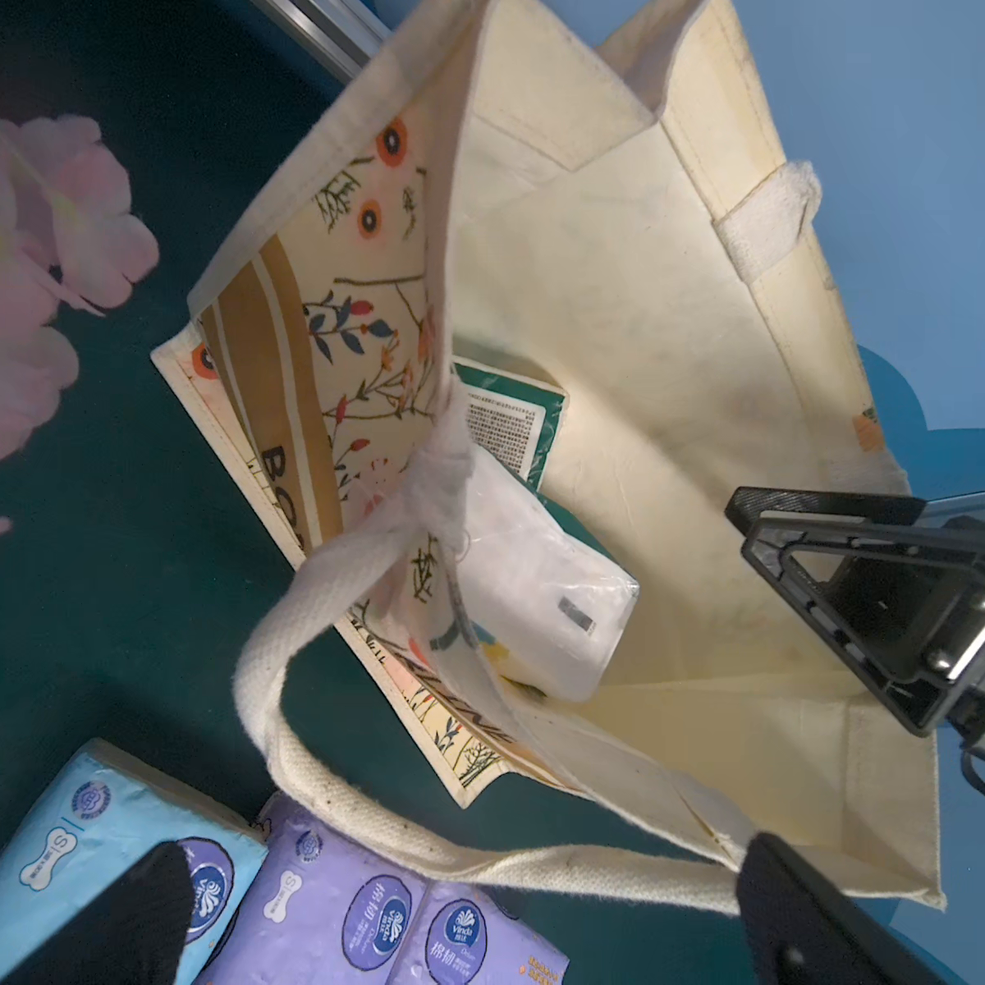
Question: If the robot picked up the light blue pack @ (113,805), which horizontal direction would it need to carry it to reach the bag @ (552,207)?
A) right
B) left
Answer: A

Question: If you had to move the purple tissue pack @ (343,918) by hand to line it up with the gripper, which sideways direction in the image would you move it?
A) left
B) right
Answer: B

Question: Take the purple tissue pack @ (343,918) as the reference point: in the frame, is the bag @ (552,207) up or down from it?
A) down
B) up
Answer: B

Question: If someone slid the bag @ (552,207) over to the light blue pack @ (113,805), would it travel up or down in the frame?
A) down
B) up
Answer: A

